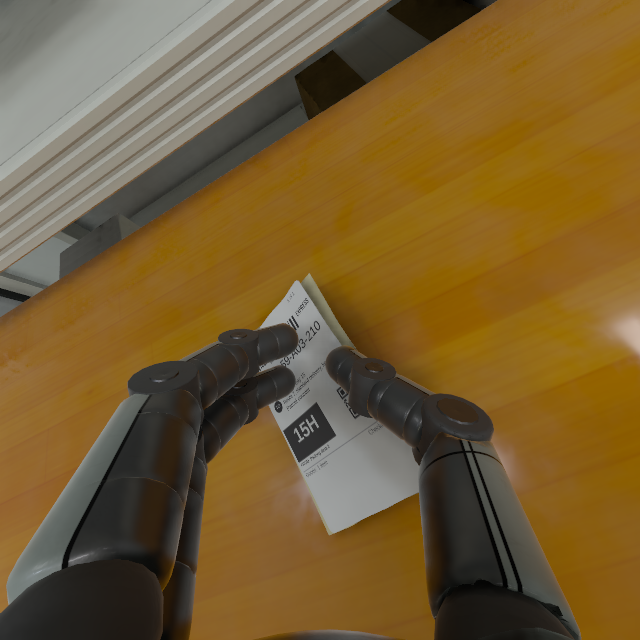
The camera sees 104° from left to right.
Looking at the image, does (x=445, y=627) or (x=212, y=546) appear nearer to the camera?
(x=445, y=627)

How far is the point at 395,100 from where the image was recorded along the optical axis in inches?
8.81

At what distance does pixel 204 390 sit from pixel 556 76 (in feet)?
1.015

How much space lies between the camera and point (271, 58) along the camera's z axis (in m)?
0.182

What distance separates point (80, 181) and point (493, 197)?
0.313m

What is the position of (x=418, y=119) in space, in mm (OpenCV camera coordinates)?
(83, -169, 210)

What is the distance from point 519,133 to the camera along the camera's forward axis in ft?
0.587

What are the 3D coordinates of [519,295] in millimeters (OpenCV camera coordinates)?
(119, -15, 149)

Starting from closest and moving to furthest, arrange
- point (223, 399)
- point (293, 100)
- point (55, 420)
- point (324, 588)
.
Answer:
point (223, 399) < point (324, 588) < point (55, 420) < point (293, 100)

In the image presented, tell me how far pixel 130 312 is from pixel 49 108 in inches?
6.49

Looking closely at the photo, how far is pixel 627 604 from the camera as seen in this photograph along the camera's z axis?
10.3 centimetres

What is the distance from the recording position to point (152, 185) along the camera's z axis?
2.491 ft

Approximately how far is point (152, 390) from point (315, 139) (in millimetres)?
263

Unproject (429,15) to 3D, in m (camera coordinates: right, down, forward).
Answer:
(0.189, -0.527, 0.431)

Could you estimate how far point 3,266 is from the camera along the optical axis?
0.231 m

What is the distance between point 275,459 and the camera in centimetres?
16.3

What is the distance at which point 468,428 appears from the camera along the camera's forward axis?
0.072m

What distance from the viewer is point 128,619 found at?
0.029 meters

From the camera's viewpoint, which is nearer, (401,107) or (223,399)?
(223,399)

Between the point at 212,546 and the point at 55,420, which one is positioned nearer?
the point at 212,546

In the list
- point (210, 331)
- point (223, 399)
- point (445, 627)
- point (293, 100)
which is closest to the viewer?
point (445, 627)

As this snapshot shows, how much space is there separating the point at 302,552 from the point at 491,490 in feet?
0.460

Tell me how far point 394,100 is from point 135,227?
0.577 meters
